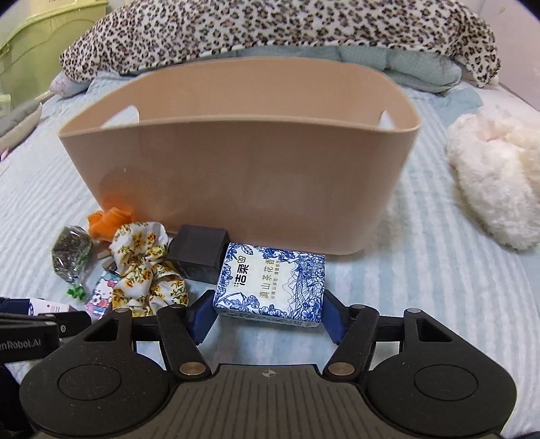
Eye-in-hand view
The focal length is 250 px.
The range offset of point column 116, row 250 beyond point column 368, row 343 is 3.5 inches.
The distance from point column 318, row 157 to point column 310, row 346 is 4.8 inches.
Point column 310, row 346 has a depth from the camera of 6.3 inches.
The actual distance between the blue-and-white tissue pack at column 272, row 287 and point column 368, row 343 is close to 2.7 inches.
Along the camera's viewing axis, the blue-and-white tissue pack at column 272, row 287 is 5.1 inches out.
